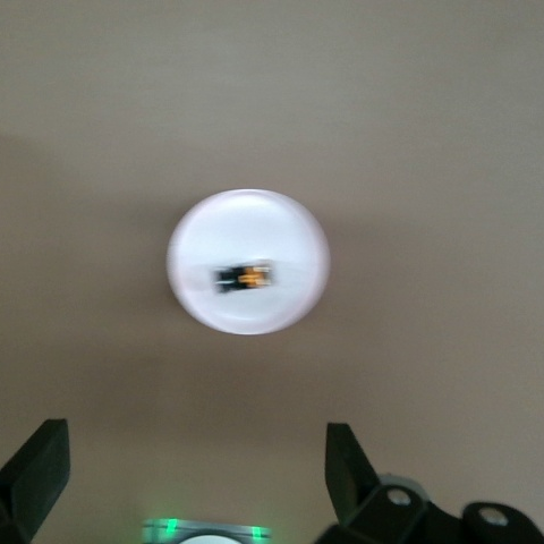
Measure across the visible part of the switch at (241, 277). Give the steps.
True span ≈ 6.9 cm
Endpoints: (215, 280), (270, 274)
Apparent span = sqrt((270 - 215)^2 + (280 - 274)^2) = 55 px
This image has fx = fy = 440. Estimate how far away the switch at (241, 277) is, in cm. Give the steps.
Depth = focal length * true span / apparent span = 440 * 6.9 / 55 = 55.2 cm
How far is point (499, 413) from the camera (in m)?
0.613
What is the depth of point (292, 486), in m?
0.655
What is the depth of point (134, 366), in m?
0.603
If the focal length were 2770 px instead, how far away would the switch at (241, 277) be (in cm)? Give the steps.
Depth = focal length * true span / apparent span = 2770 * 6.9 / 55 = 347.5 cm
